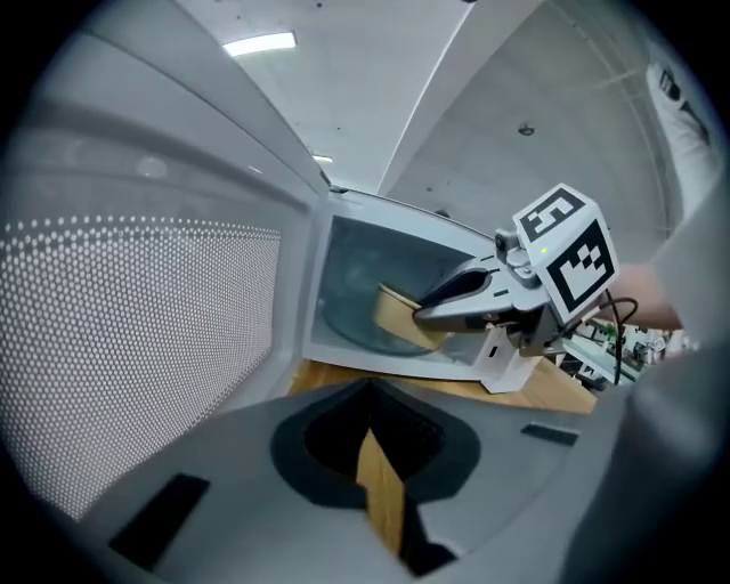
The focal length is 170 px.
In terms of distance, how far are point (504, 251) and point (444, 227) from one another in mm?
74

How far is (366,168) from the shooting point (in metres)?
4.46

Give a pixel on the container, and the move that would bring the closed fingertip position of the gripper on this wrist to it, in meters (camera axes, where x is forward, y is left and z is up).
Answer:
(399, 318), offset (0.096, -0.035, 0.020)

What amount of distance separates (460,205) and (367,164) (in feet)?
10.59

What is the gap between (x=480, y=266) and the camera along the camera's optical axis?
0.17 meters

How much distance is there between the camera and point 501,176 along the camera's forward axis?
9.283ft

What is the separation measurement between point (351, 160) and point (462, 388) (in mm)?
5656

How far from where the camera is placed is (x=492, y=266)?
16.1 cm

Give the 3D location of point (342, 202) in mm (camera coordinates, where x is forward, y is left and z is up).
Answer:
(179, 24, 100)

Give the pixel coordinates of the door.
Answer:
(138, 342)

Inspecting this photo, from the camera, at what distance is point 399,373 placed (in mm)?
260

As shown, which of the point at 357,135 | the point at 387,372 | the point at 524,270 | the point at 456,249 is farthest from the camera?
the point at 357,135

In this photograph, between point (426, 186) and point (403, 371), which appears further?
point (426, 186)

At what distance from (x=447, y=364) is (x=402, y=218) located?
244 mm

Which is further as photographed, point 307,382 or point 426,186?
point 426,186

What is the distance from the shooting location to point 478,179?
3.31 metres

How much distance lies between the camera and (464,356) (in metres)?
0.27

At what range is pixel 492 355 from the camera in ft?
0.85

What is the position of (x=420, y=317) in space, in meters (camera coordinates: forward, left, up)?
(0.189, -0.063, -0.030)
